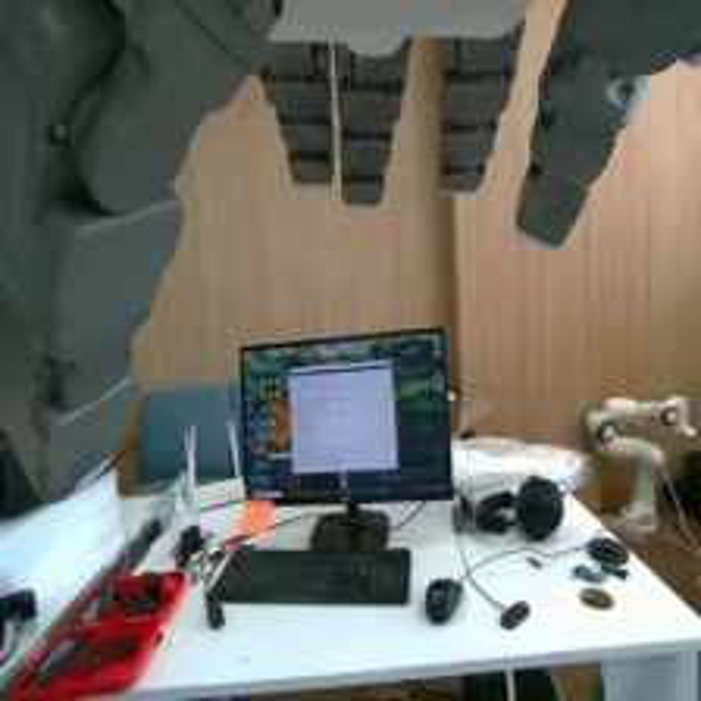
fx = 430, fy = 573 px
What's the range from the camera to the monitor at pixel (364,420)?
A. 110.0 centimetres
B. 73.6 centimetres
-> A. 110.0 centimetres
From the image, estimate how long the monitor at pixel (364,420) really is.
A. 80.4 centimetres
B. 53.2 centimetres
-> B. 53.2 centimetres
